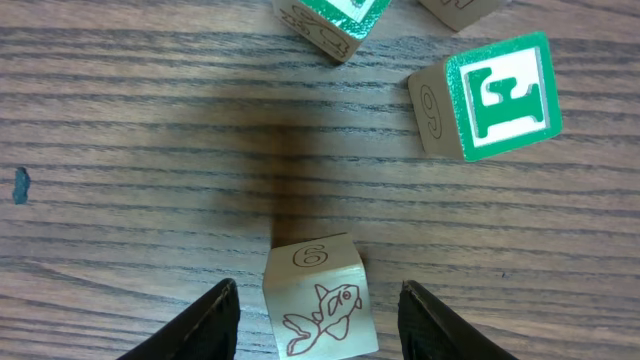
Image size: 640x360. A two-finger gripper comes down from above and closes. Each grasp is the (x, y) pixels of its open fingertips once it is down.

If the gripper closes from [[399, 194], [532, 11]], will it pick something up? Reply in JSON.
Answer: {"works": true}

